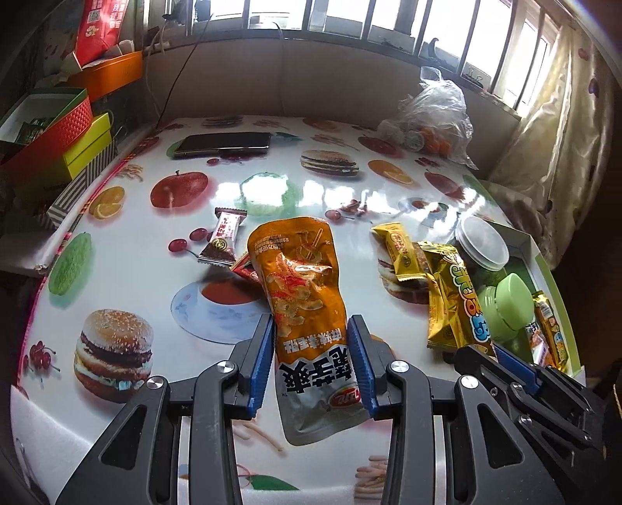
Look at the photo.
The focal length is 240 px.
Q1. If the phone and the orange snack pouch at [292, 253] were lined up directly in front of the lens without changing how far each is from it, which would stay fully visible, the phone or the orange snack pouch?
A1. the orange snack pouch

Q2. Calling sorted(objects, key=lambda o: o.y) on pixel coordinates with y pointing down, which is first, the phone or the orange snack pouch?
A2. the phone

